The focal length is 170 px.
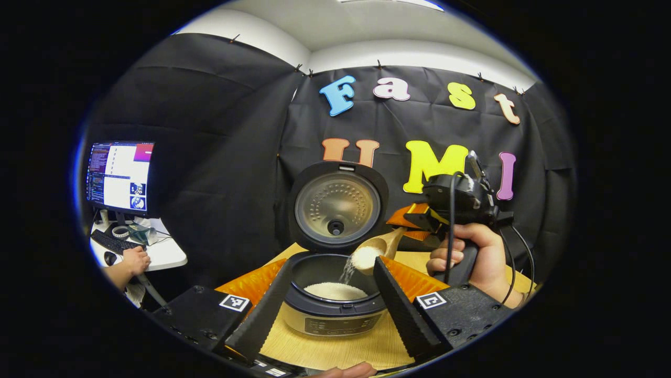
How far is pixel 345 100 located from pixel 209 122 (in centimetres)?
79.5

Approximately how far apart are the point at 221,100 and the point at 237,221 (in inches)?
29.37

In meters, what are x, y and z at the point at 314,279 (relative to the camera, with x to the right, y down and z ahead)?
(-0.046, 0.241, 0.345)

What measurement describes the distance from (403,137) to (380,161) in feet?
0.65

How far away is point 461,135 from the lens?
0.64 meters

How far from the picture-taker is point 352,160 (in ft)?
2.87

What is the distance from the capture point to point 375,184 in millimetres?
348

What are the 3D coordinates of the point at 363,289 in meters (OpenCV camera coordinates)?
(0.069, 0.268, 0.329)

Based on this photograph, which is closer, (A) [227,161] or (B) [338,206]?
(B) [338,206]

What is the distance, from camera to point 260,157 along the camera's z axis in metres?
0.86

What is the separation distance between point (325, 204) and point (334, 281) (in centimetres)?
22.5

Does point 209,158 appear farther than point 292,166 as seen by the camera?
No

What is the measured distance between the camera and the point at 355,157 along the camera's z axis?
870 mm

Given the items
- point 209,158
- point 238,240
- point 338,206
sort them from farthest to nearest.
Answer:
point 238,240
point 209,158
point 338,206

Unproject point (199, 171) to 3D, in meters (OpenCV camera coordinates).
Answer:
(-0.645, -0.104, 0.607)

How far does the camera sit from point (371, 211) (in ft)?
1.26

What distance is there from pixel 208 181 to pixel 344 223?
2.306 feet

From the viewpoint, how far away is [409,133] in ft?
2.50

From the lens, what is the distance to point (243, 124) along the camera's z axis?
0.74 m

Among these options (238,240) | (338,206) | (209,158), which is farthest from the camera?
(238,240)

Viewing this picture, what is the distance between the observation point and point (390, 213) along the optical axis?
2.594 feet

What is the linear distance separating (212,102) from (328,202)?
826 mm

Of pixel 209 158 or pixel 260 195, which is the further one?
pixel 260 195
